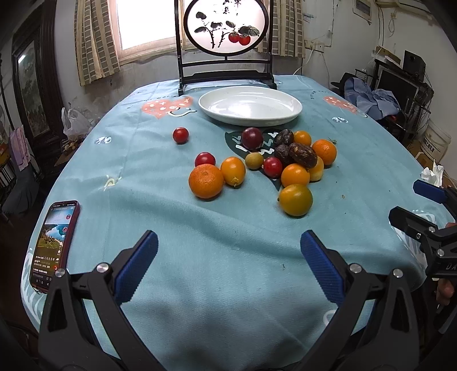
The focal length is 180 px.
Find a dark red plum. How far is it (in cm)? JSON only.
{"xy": [252, 138], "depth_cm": 28.2}
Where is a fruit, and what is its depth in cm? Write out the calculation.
Pixel: (265, 162)
Edges: (268, 177), (277, 157)
Span in pixels = √((277 − 268)² + (177 − 157)²) = 22 px
True span ≈ 3.0 cm
Distance from the camera = focal length × true span ÷ span in pixels = 180 × 3.0 ÷ 22 = 24.5 cm
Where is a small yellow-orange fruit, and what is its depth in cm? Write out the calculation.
Pixel: (233, 171)
Edges: (228, 157), (239, 185)
Span in pixels = √((239 − 228)² + (185 − 157)²) = 30 px
True span ≈ 4.1 cm
Distance from the camera = focal length × true span ÷ span in pixels = 180 × 4.1 ÷ 30 = 24.6 cm
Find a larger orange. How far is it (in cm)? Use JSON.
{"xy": [206, 181], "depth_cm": 21.0}
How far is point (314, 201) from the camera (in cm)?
21.4
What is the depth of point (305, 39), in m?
0.925
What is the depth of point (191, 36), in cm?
47.0
